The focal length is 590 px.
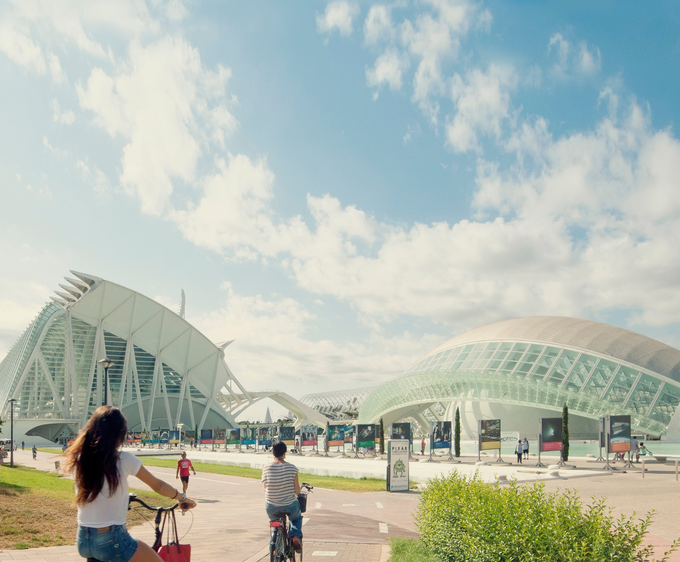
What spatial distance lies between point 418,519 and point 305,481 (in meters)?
14.4

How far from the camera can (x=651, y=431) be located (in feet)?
153

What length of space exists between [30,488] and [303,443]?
42.1 metres

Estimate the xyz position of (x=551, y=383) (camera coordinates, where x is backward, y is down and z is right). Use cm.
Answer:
(-4961, 858, 1700)

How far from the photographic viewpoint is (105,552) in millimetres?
3635

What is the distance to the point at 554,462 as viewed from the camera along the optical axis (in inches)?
1425

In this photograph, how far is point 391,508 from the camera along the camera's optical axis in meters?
16.6

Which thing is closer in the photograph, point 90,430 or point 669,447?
point 90,430

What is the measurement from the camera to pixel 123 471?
151 inches

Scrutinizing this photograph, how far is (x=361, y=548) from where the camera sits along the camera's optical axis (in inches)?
391

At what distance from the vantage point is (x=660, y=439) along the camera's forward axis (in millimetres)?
46440

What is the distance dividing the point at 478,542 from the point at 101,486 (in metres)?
4.73

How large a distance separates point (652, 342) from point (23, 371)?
72773mm

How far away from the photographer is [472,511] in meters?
7.22

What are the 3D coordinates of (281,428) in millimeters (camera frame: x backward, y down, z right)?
(-62407, 16141, -6383)

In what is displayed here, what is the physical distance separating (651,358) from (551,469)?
103 ft

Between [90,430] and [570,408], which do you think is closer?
[90,430]

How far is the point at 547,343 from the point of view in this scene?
54.5 m

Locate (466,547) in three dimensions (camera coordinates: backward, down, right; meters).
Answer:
(-7.09, 3.24, 1.52)

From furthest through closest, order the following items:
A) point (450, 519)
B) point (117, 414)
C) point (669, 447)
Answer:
point (669, 447), point (450, 519), point (117, 414)

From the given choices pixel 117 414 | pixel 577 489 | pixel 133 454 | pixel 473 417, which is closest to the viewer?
pixel 133 454

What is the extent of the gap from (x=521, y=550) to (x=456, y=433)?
36866 mm

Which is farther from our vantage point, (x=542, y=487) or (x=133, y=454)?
(x=542, y=487)
